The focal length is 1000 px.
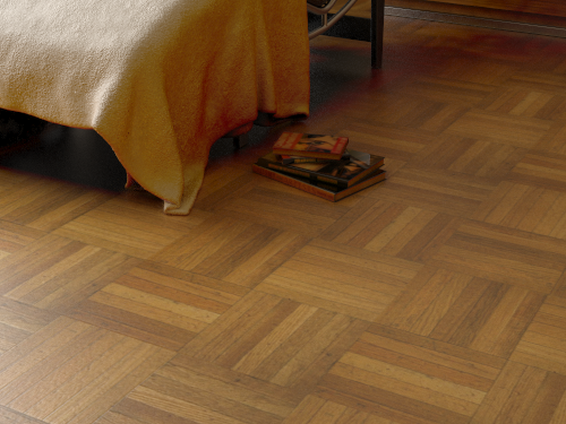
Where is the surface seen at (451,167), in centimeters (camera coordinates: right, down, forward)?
(44, -11, 259)

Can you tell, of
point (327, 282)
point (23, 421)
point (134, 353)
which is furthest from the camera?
point (327, 282)

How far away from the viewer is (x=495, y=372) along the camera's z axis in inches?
68.7

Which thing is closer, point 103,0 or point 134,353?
point 134,353

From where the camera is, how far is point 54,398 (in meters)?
1.69

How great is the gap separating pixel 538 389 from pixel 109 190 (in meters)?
1.19

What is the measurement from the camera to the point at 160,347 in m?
1.82

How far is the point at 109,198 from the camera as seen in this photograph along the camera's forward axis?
2.42m

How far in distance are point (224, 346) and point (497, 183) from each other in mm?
979

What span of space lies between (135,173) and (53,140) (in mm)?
545

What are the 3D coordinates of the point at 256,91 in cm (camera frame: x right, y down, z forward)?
(-7, -32, 265)

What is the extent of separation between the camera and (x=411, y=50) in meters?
3.66

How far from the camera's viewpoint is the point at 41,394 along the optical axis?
1.70 metres

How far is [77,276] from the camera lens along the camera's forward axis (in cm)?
206

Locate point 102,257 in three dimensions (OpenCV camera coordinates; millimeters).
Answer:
(-376, 91, 2139)

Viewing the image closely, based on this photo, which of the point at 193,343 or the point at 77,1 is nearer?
the point at 193,343

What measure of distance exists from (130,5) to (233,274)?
762 mm

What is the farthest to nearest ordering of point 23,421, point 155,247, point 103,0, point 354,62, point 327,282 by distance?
point 354,62, point 103,0, point 155,247, point 327,282, point 23,421

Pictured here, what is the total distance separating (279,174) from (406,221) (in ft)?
1.23

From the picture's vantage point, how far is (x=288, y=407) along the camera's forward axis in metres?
1.66

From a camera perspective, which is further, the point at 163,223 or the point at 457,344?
the point at 163,223

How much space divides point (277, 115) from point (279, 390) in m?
1.25

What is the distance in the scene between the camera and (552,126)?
2893mm
